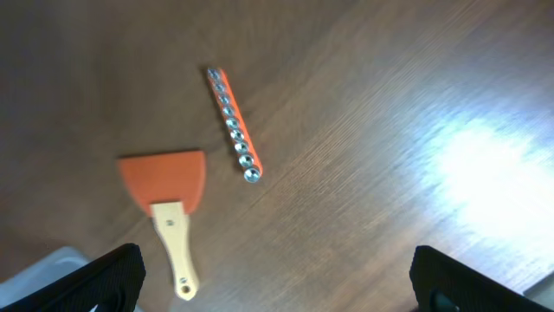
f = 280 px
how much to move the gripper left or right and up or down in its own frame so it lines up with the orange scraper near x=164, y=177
left: 0.123 m / down: 0.081 m
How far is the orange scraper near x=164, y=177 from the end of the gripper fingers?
0.249 m
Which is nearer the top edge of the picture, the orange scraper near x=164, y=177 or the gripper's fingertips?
the orange scraper near x=164, y=177
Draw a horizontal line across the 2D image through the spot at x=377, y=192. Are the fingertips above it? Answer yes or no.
no
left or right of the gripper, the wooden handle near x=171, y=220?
left
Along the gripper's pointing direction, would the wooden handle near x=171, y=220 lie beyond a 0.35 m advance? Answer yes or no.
no
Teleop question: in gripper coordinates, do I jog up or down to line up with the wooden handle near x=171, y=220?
down
